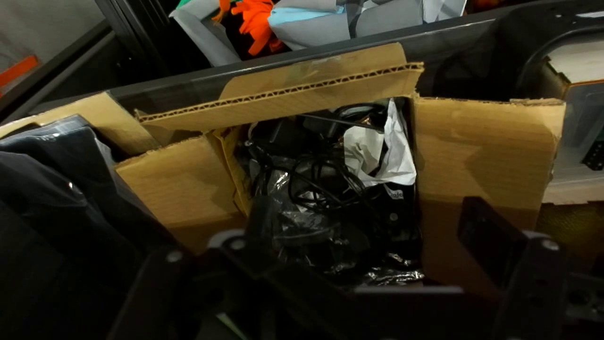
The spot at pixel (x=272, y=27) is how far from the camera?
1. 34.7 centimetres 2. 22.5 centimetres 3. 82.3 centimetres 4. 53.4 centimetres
4
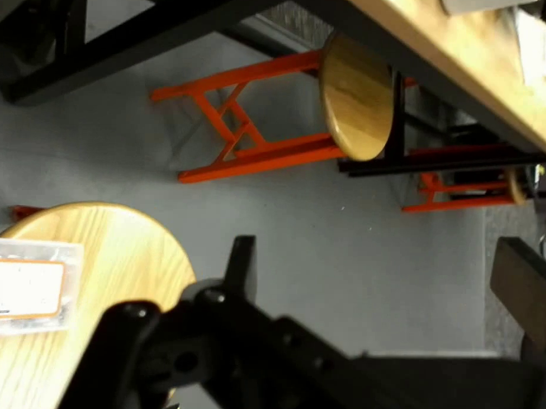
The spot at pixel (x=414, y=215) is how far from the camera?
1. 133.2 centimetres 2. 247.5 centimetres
2
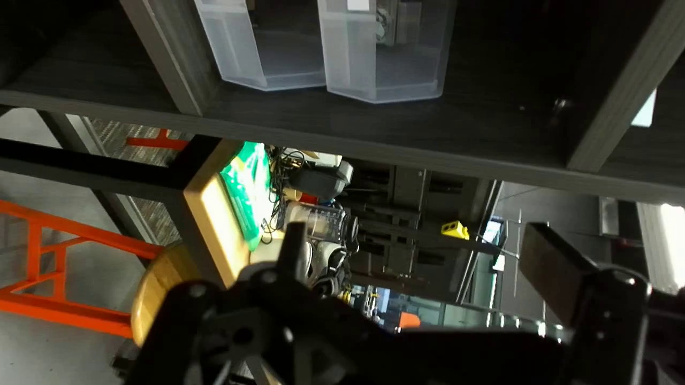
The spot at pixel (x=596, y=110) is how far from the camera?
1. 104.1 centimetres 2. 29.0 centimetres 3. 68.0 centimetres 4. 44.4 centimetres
2
